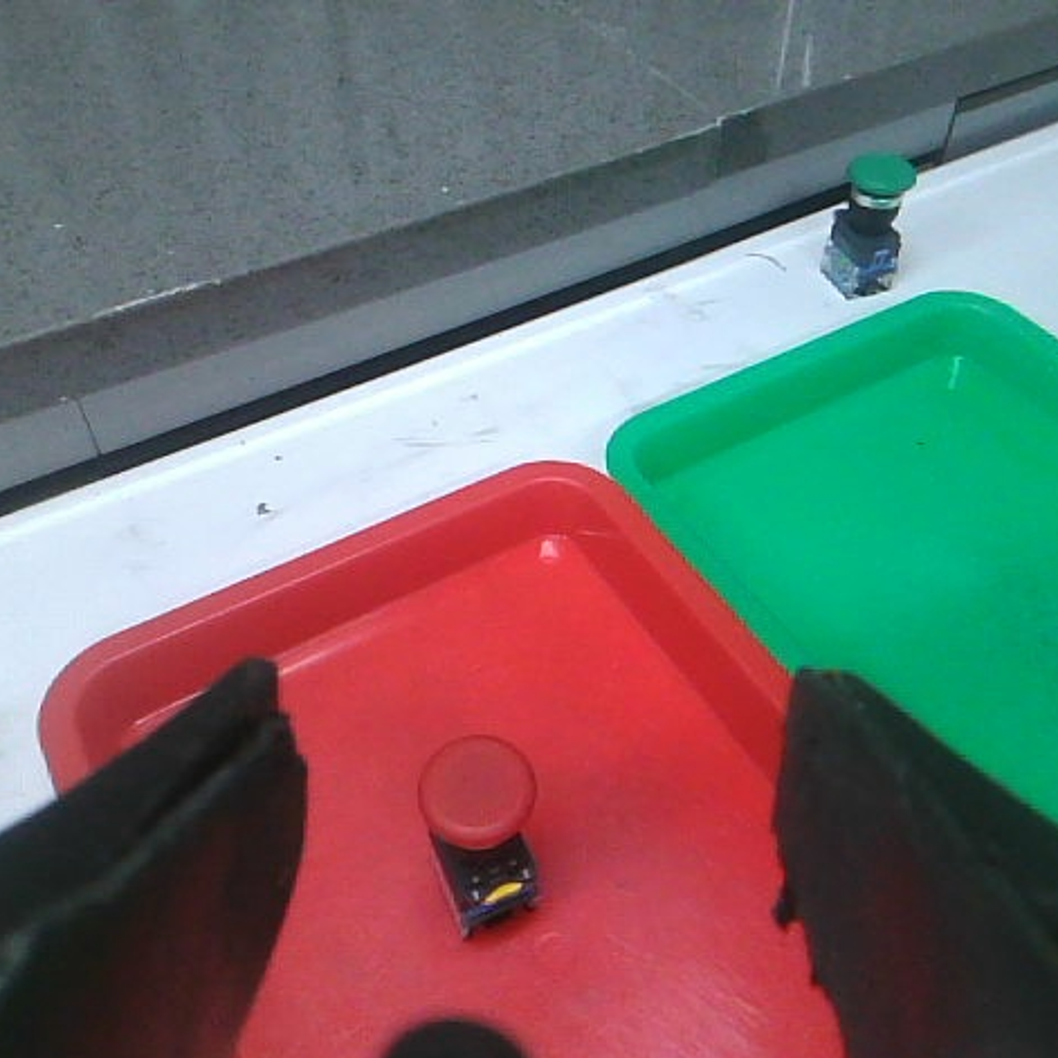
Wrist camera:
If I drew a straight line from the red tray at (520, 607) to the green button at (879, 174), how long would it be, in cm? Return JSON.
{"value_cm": 33.1}
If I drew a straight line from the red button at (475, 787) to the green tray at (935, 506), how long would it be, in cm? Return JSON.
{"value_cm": 30.0}
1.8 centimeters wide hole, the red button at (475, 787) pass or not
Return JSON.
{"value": false}
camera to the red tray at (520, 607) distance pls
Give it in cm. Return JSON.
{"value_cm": 50.0}
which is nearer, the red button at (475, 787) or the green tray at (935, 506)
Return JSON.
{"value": "red button"}
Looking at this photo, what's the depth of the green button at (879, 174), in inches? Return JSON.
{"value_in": 24.6}
